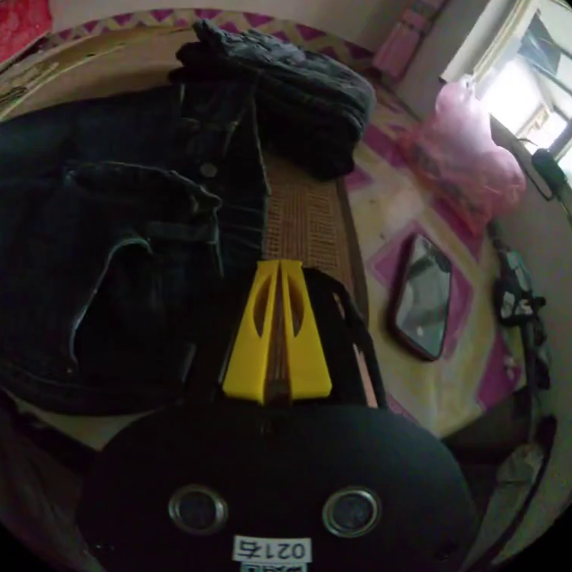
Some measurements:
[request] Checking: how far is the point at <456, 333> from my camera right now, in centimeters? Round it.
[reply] 31 cm from the camera.
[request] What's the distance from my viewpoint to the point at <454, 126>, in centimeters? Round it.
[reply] It's about 41 cm away.
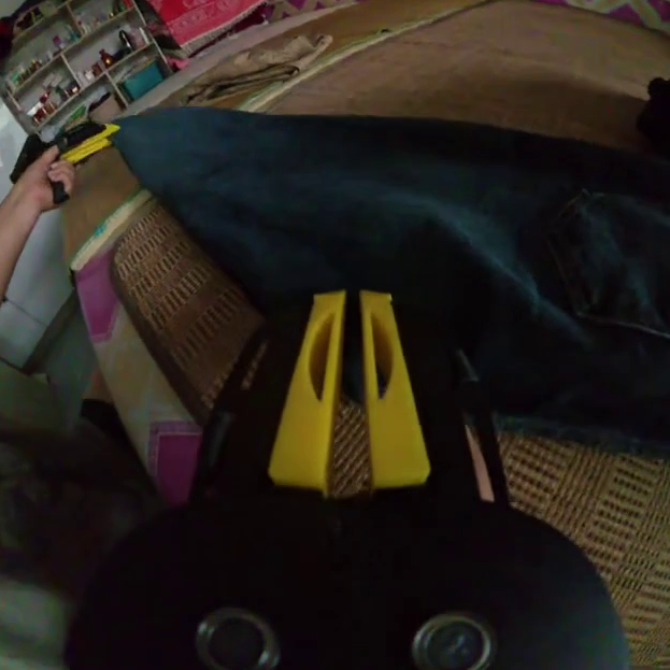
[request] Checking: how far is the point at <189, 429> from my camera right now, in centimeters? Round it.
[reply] 26 cm from the camera.
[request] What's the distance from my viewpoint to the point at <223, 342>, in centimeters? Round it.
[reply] It's about 28 cm away.
